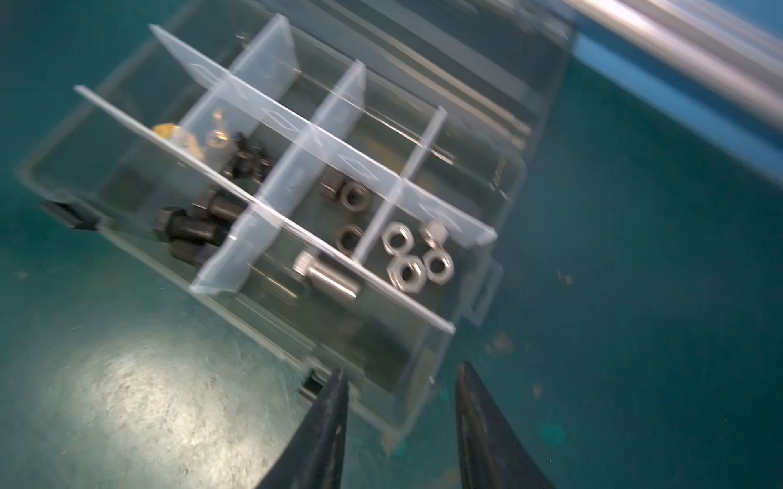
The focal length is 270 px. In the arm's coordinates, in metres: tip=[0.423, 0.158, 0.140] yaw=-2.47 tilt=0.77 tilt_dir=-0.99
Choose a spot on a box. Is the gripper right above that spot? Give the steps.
Box: at (296, 333)
Going straight down, the gripper lands at: (382, 358)
Error right in the image ≈ -0.067 m
Error up in the image ≈ 0.016 m
Image right, in the arm's axes = (cos(yaw), sin(yaw)) = (cos(-2.47), sin(-2.47)) = (-0.783, -0.622)
Image up, in the arm's axes = (-sin(yaw), cos(yaw)) = (0.622, -0.783)
Move = error right * image right + error up * image up = -0.067 * (-0.783, -0.622) + 0.016 * (0.622, -0.783) = (0.062, 0.029) m
Target = tip + move = (0.423, 0.158) + (0.062, 0.029) = (0.485, 0.187) m
Distance to move = sqrt(0.062^2 + 0.029^2) = 0.068 m
Lined up (within 0.02 m)? 0.068 >= 0.02, so no
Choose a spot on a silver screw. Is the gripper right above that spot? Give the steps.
Silver screw: at (326, 276)
Going straight down, the gripper lands at: (382, 358)
Error right in the image ≈ -0.045 m
Error up in the image ≈ 0.056 m
Image right, in the arm's axes = (cos(yaw), sin(yaw)) = (cos(-2.47), sin(-2.47)) = (-0.783, -0.622)
Image up, in the arm's axes = (-sin(yaw), cos(yaw)) = (0.622, -0.783)
Move = error right * image right + error up * image up = -0.045 * (-0.783, -0.622) + 0.056 * (0.622, -0.783) = (0.070, -0.016) m
Target = tip + move = (0.423, 0.158) + (0.070, -0.016) = (0.493, 0.142) m
Distance to move = sqrt(0.070^2 + (-0.016)^2) = 0.072 m
Lined up (within 0.02 m)? 0.072 >= 0.02, so no
